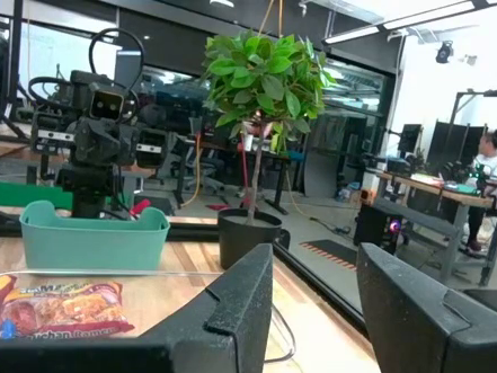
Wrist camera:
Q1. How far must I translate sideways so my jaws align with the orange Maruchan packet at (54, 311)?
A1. I'd say 0.255 m to the left.

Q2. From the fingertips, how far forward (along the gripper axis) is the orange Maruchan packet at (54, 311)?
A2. About 0.219 m along the axis.

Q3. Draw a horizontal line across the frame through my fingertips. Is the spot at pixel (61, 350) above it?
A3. No.

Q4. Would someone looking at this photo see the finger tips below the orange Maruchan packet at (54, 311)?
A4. No.

